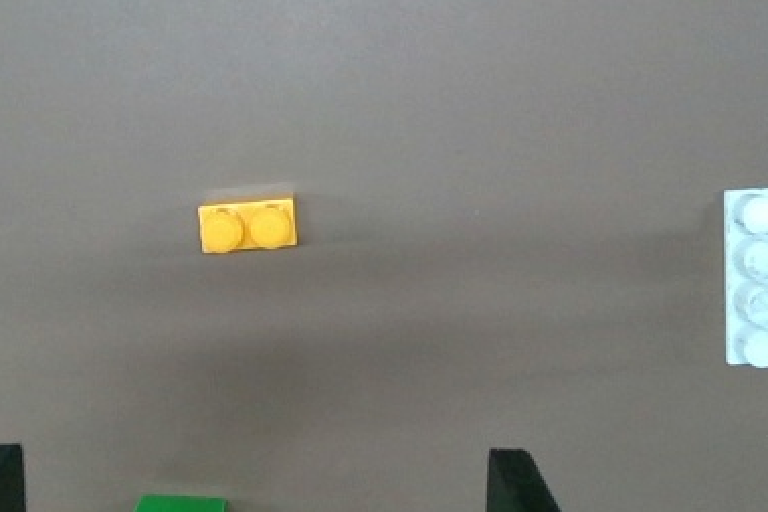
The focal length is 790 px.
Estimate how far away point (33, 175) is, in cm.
54.6
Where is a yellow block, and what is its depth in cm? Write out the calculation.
Pixel: (247, 225)
Edge pixels: (200, 230), (294, 221)
Size in pixels = √((294 − 200)² + (230 − 221)²) = 94 px
Actual size ≈ 6.2 cm
Depth = focal length × actual size ÷ size in pixels = 790 × 6.2 ÷ 94 = 52.1 cm
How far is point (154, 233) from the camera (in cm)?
55.1
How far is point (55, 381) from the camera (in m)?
0.56
